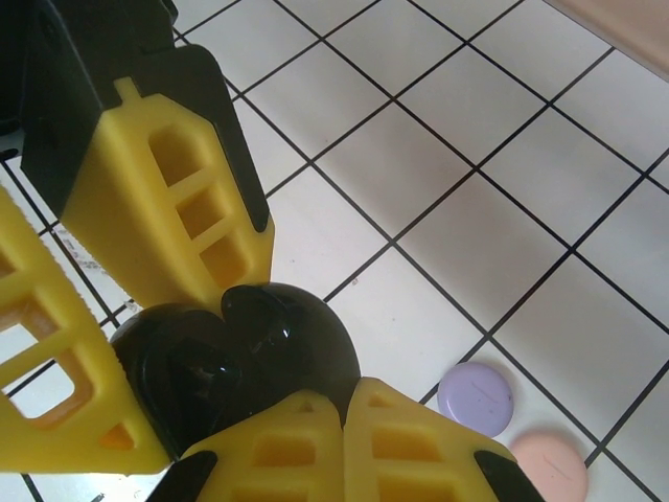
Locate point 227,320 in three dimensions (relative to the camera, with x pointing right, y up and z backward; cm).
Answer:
(-2.2, -1.3, -8.4)

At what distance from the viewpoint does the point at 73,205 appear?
0.090 metres

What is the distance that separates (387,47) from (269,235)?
1.206 ft

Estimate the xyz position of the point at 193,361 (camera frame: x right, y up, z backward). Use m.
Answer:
(-0.027, -0.020, -0.078)

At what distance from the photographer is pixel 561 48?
393mm

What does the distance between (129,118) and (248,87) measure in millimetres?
347

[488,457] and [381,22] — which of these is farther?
[381,22]

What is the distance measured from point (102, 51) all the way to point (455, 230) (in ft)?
0.975

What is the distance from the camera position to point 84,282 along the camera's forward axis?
322mm

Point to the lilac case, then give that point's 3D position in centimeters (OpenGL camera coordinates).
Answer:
[476, 397], at (9.3, -9.3, -26.8)

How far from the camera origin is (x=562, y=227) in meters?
0.329

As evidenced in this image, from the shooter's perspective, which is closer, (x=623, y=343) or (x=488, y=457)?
(x=488, y=457)

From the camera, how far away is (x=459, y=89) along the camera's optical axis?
14.93 inches

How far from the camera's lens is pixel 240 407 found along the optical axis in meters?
0.082

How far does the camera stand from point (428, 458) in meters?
0.069

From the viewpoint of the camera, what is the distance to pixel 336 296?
314 millimetres

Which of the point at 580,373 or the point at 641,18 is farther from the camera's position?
the point at 641,18

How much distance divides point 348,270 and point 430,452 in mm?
254
